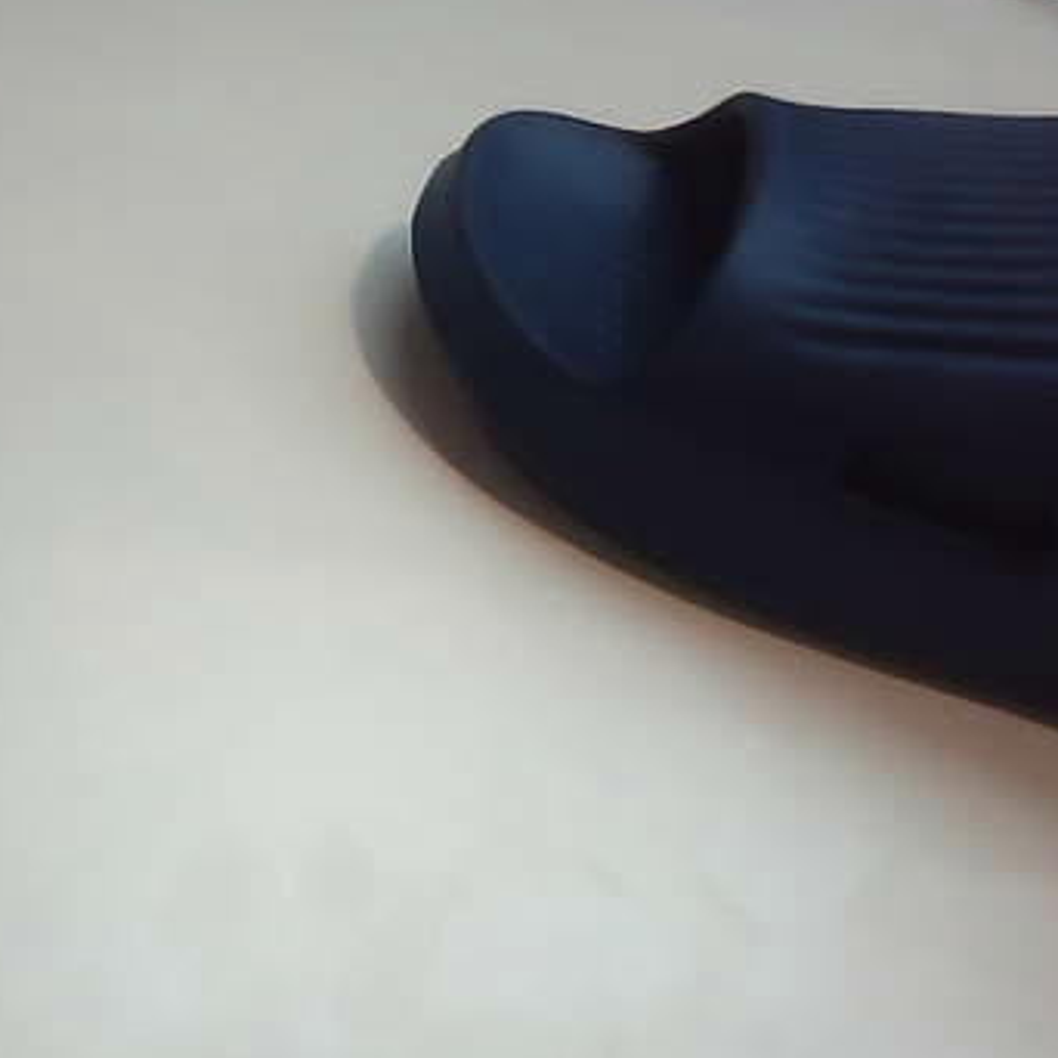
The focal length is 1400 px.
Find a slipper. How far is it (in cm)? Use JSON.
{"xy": [917, 388], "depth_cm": 23.0}
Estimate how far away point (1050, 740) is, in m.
0.25
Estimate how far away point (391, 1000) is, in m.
0.19
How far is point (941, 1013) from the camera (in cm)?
20.9
